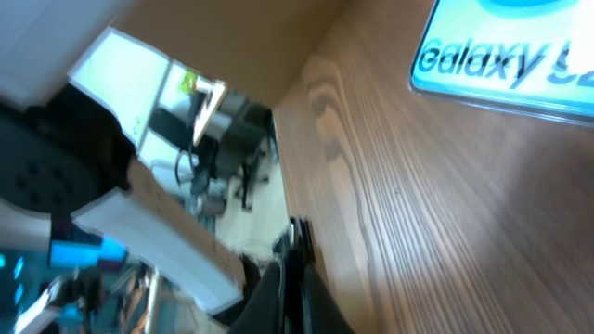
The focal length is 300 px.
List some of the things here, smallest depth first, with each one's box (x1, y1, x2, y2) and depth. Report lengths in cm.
brown cardboard box: [114, 0, 346, 107]; 68.9 cm
black office chair: [148, 108, 268, 212]; 261.3 cm

